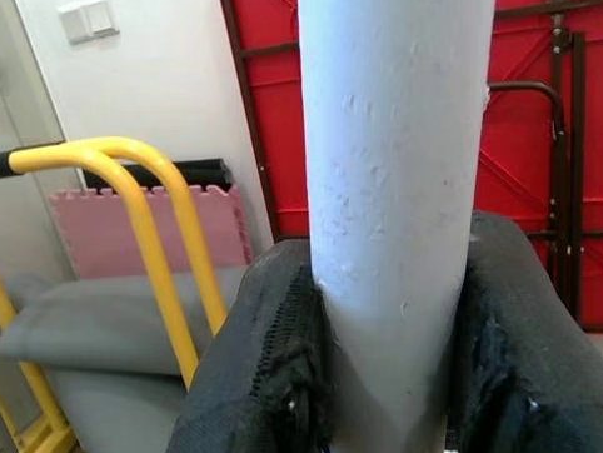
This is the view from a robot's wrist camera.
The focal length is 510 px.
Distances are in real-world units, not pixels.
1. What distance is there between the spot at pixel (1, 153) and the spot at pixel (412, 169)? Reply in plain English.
Straight-line distance, the spot at pixel (1, 153) to the spot at pixel (412, 169): 97.4cm.
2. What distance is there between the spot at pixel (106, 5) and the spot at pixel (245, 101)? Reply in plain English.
Straight-line distance, the spot at pixel (106, 5) to the spot at pixel (245, 101): 41.6cm.
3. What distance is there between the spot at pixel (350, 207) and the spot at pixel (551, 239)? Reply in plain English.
Straight-line distance, the spot at pixel (350, 207) to the spot at pixel (551, 239): 97.5cm.
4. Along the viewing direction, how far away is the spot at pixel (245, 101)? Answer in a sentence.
From where the picture was taken, the spot at pixel (245, 101) is about 101.6cm away.
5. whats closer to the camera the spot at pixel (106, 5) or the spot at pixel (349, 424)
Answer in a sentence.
Between the spot at pixel (106, 5) and the spot at pixel (349, 424), the one that comes first in depth is the spot at pixel (349, 424).
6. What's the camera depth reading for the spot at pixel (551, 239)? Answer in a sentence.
The distance from the camera to the spot at pixel (551, 239) is 92.4cm.
